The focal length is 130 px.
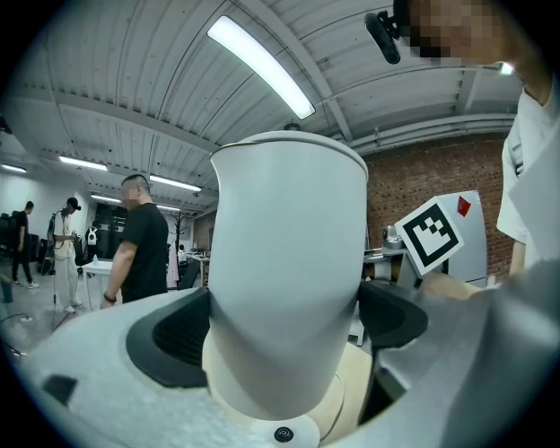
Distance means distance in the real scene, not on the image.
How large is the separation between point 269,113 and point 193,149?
1.609 meters

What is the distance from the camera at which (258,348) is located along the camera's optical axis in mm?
73

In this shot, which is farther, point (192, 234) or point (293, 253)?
point (192, 234)

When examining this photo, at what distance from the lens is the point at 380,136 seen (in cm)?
135.8

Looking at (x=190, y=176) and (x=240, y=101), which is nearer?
(x=240, y=101)

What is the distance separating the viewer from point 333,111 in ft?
4.252

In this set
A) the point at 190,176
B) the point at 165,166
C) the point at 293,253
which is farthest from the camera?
the point at 190,176

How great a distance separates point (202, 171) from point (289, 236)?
3.612 metres

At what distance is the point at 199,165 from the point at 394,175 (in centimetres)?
368.2

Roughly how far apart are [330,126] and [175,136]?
2.369m

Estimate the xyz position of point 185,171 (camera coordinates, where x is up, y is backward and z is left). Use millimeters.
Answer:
(1264, -2784, 2300)

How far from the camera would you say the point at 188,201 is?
441.2cm

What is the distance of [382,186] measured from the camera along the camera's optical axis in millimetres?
1658

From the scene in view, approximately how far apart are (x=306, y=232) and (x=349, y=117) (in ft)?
7.704

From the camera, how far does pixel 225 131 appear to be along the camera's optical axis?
182.4 cm

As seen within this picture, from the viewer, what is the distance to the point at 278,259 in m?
0.070

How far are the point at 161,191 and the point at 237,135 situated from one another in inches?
135.67

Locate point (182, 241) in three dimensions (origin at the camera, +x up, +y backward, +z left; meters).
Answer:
(-0.674, -4.422, 3.643)

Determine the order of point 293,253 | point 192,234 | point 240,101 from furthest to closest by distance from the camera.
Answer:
1. point 192,234
2. point 240,101
3. point 293,253

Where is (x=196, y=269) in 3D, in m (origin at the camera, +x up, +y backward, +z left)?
(-0.448, -1.167, 0.810)

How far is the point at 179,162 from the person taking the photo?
2.428m

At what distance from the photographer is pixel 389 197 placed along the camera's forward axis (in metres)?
1.586

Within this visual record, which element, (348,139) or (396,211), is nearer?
(396,211)
